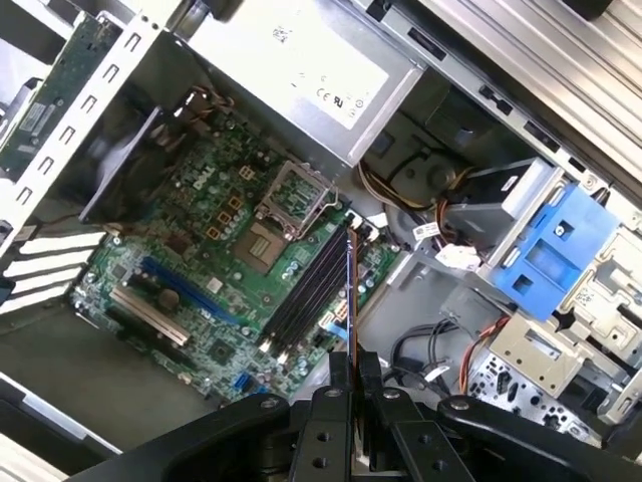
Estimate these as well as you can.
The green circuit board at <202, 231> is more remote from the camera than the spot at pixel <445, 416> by 11 in.
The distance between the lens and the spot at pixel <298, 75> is 10 in.
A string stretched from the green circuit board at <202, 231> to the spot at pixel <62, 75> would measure 7 in.
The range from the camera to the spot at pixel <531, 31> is 16 in.
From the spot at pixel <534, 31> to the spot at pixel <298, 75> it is 12 in.
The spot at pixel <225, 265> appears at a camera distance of 16 in.
